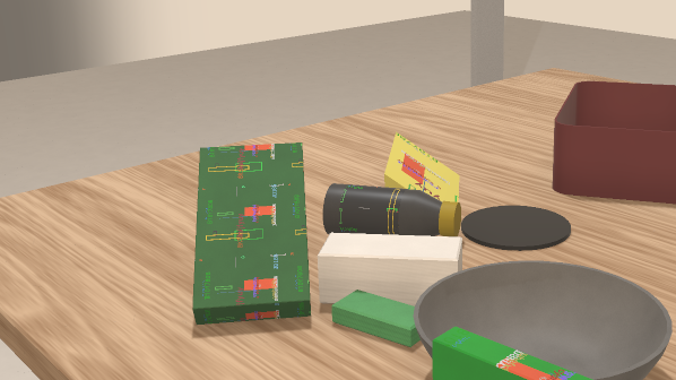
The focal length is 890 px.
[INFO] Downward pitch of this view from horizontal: 20 degrees
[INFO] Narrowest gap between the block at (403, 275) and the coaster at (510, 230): 7.6 cm
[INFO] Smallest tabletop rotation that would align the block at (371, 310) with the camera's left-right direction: 39 degrees
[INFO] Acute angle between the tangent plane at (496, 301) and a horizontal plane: 51 degrees
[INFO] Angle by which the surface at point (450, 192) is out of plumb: 54 degrees
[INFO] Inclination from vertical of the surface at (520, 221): 90 degrees
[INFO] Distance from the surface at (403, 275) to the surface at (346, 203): 13.4 cm
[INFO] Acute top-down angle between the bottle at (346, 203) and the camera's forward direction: 69 degrees
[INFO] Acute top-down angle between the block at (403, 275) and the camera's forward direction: 77 degrees
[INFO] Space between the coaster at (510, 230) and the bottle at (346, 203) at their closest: 1.1 cm
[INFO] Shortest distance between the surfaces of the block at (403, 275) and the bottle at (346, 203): 6.1 cm
